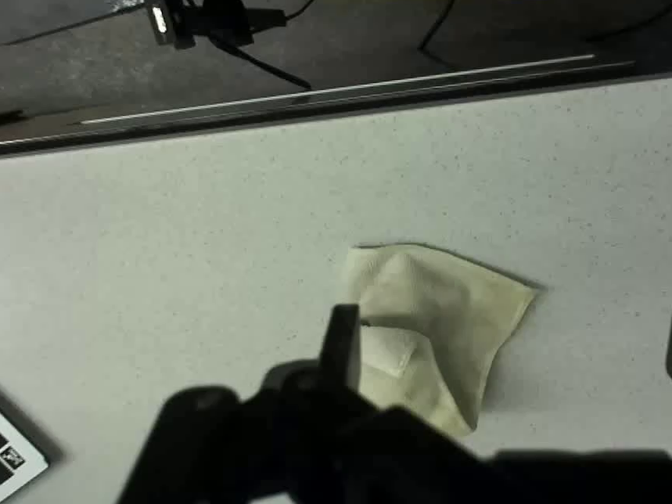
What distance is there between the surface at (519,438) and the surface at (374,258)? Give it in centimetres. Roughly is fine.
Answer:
About 22 centimetres
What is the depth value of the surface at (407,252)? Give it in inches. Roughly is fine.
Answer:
About 17 inches
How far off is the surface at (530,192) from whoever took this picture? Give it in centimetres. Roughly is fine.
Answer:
About 40 centimetres
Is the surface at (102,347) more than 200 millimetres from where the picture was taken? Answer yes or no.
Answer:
Yes
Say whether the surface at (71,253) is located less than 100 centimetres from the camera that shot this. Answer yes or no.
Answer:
Yes
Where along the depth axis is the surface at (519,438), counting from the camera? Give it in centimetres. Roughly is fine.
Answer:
About 50 centimetres
